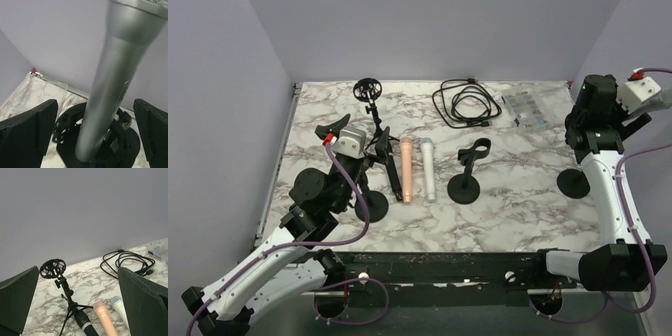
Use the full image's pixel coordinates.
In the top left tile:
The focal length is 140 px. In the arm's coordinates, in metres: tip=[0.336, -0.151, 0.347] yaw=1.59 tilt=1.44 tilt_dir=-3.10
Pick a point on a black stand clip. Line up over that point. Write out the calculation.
Black stand clip: pixel (126, 145)
Spot straight below the gripper: (95, 102)
Gap right in the image ~ 0.030 m
Gap up in the image ~ -0.038 m
Image right, in the arm's axes = (cos(yaw), sin(yaw)) = (cos(1.59), sin(1.59)) = (-0.019, 1.000)
Image up, in the arm's axes = (-sin(yaw), cos(yaw)) = (-1.000, -0.019)
Move = gap right * image right + gap up * image up = 0.030 * (-0.019, 1.000) + (-0.038) * (-1.000, -0.019) = (0.037, 0.031) m
Target = tip + move = (0.336, -0.151) + (0.037, 0.031) = (0.373, -0.120) m
Distance to move = sqrt(0.037**2 + 0.031**2) = 0.048 m
Lined up before the move (within 0.02 m)? 0.048 >= 0.02, so no
